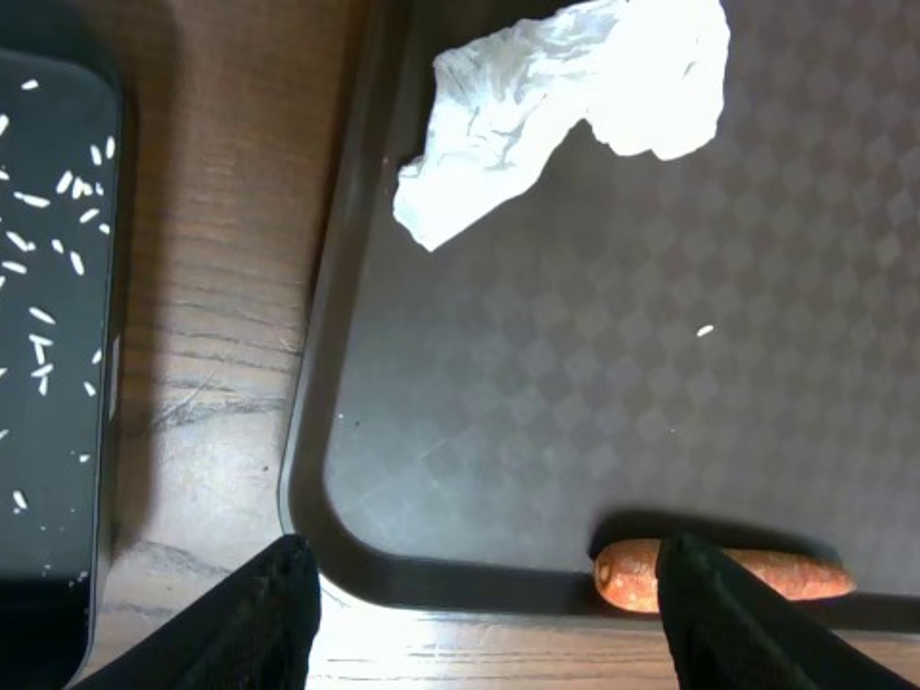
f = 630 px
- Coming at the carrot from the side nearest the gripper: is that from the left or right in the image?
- Left.
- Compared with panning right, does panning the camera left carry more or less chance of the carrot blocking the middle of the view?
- Less.
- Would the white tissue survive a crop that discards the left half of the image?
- Yes.
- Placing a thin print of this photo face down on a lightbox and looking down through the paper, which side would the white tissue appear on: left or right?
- Left.
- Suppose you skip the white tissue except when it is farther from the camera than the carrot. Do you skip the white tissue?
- Yes.
